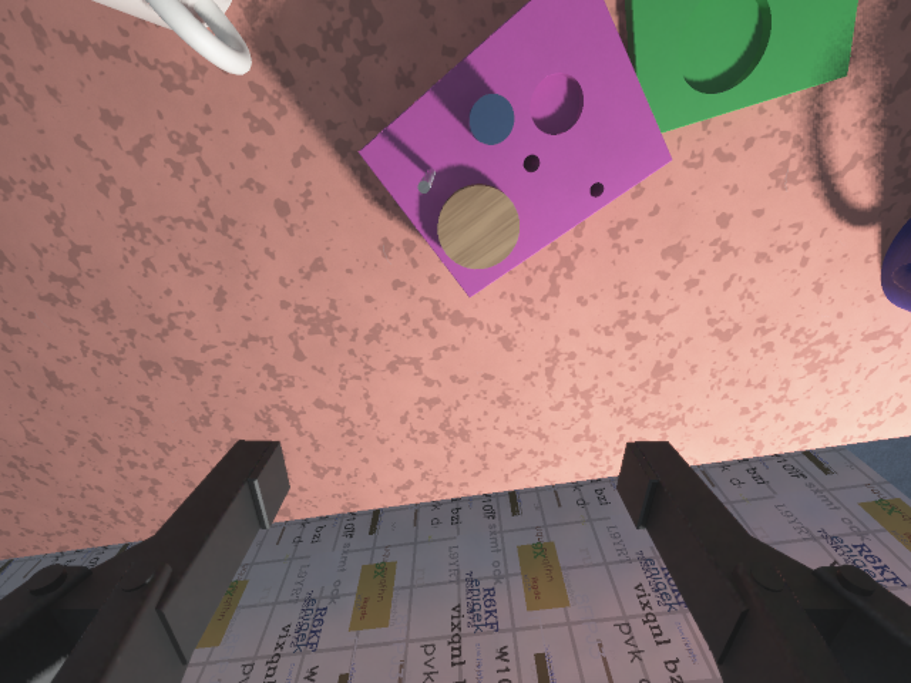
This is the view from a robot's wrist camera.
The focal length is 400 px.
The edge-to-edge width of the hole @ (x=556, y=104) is 1.0 inches.
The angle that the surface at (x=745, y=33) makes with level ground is 0 deg.
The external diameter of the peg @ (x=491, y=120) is 0.8 inches.
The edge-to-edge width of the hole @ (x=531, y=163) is 0.3 inches.
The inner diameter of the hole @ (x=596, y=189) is 0.3 inches.
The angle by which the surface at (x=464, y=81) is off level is 0 deg.
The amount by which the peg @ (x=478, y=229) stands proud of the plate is 0.3 inches.
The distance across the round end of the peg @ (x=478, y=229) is 1.6 inches.
